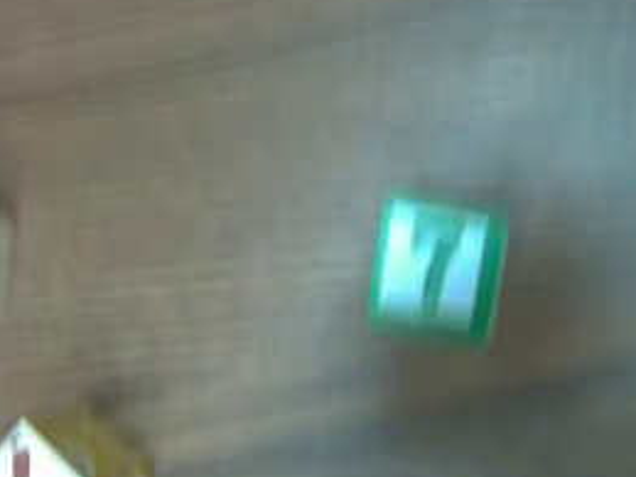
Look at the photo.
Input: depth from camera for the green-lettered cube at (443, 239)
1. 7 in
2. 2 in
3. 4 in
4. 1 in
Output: 1
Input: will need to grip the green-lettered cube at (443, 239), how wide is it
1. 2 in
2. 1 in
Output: 2
